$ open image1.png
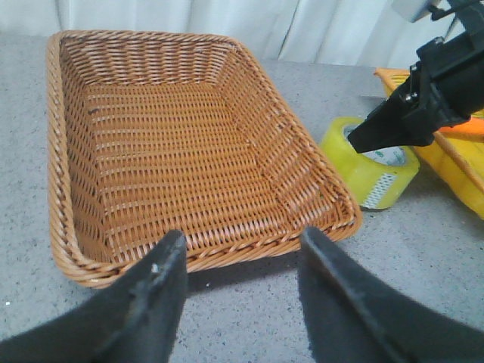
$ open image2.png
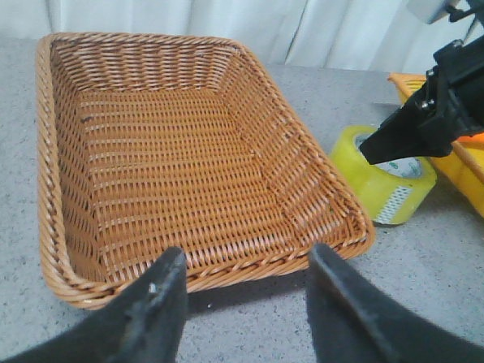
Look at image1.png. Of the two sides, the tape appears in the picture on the right.
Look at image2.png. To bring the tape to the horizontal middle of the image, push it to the left.
